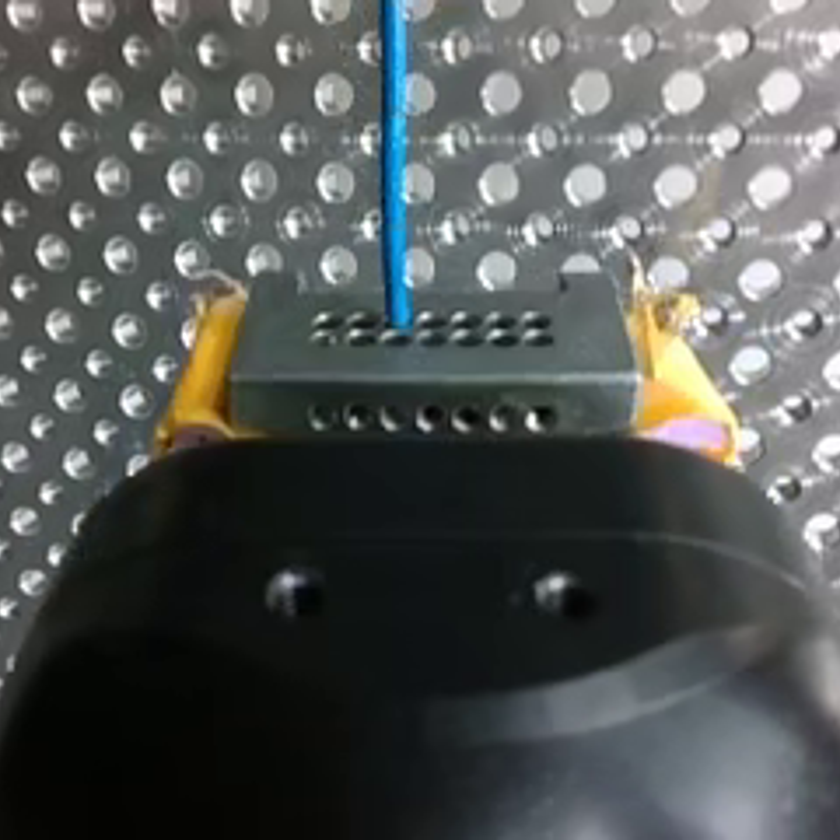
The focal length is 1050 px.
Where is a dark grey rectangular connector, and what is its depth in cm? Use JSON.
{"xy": [509, 362], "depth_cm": 11.1}
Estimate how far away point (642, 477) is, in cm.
8.4
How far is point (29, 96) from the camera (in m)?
0.271
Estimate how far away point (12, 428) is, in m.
0.304
